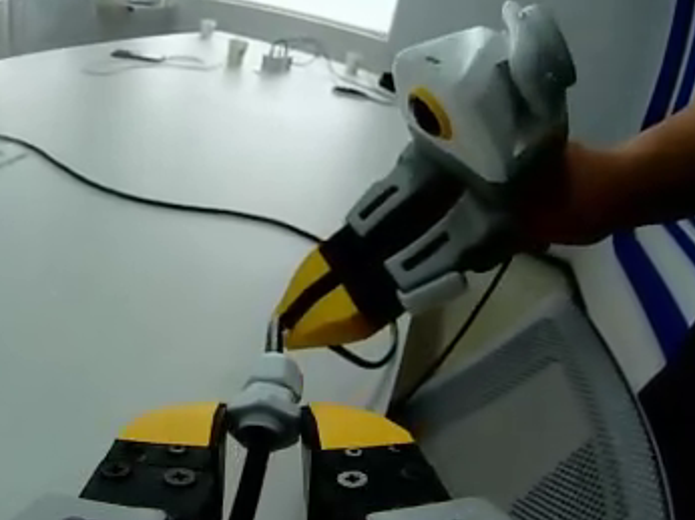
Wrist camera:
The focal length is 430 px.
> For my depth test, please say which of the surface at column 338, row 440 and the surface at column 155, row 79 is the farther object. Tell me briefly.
The more distant is the surface at column 155, row 79.
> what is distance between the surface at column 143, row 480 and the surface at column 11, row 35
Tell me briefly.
The distance is about 208.2 cm.
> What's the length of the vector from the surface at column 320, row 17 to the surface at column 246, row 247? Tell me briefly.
roughly 232.6 cm
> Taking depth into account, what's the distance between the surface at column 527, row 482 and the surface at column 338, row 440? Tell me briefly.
roughly 21.5 cm
